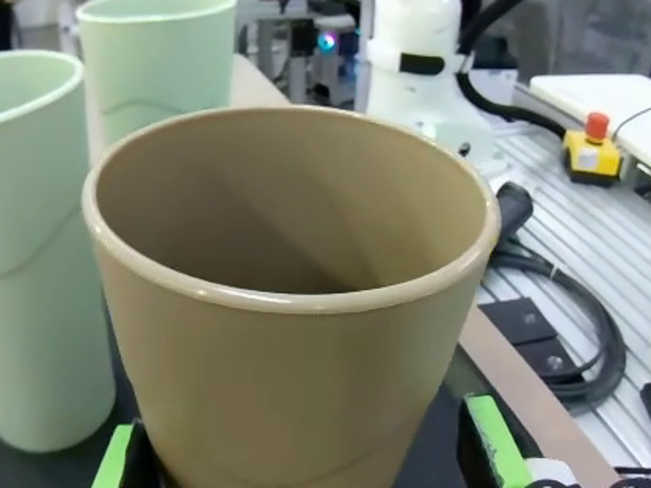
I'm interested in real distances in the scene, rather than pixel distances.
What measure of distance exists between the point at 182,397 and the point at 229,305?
2.6cm

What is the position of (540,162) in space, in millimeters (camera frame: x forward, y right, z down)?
(856, 341, -125)

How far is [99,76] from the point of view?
0.885ft

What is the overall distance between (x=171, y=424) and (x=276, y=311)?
0.134 ft

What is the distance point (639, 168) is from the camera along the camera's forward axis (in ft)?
2.670

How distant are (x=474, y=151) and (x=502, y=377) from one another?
0.527 meters

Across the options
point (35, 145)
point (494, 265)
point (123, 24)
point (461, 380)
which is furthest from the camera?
point (494, 265)

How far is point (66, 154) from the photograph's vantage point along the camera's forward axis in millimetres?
172

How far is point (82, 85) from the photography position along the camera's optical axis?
0.574 ft

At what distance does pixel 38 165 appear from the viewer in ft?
0.526

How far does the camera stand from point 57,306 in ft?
0.630

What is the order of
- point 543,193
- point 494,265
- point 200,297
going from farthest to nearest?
point 543,193, point 494,265, point 200,297

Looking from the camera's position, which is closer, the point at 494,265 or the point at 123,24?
the point at 123,24

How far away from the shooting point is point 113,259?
3.04 inches

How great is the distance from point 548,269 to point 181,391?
0.590 meters

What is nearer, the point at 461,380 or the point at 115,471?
the point at 115,471

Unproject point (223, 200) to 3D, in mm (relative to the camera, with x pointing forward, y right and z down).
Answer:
(128, -23, -10)

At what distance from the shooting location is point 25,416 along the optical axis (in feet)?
0.693

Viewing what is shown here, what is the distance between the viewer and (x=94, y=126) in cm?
53.1

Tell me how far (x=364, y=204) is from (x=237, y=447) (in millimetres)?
61

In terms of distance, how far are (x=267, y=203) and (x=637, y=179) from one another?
0.867 metres

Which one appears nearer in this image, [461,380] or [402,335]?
[402,335]

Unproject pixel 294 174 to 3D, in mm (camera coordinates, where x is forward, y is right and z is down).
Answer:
(129, -7, -16)
